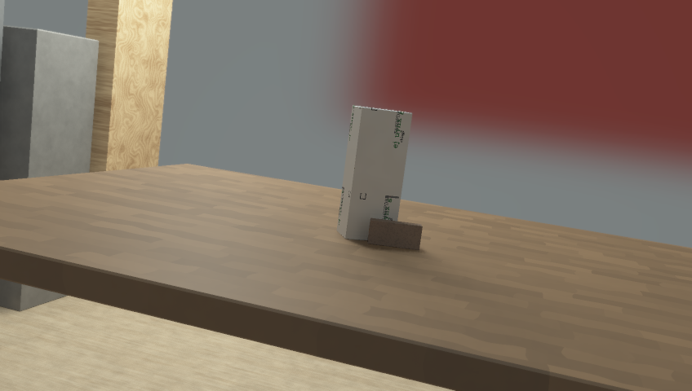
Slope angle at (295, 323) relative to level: 90 deg
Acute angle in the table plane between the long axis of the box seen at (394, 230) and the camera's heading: 89 deg
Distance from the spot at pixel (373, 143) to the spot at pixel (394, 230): 10.8 centimeters
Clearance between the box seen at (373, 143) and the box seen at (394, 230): 0.5 centimeters
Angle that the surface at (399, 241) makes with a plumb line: 0 deg
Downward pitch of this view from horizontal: 8 deg
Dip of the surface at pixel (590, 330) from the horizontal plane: 0 deg
